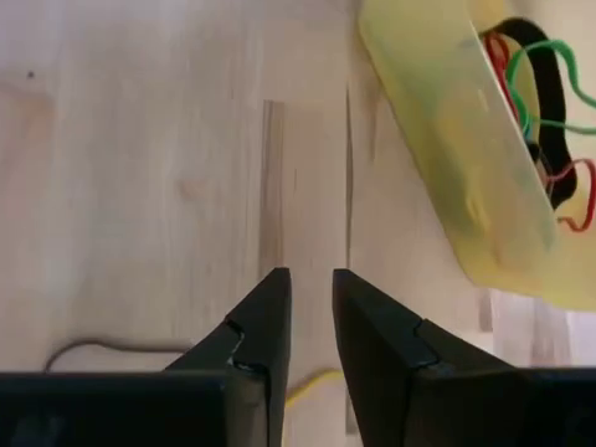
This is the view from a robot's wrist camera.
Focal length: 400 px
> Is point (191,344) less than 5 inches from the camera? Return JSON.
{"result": false}
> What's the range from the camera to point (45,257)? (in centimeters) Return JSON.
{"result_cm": 15.2}
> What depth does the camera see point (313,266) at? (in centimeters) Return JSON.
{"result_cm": 19.0}
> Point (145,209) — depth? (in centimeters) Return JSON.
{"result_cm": 16.7}
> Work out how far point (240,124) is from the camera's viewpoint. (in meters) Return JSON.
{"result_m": 0.186}
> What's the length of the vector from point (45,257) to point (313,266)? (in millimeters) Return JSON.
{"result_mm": 112}
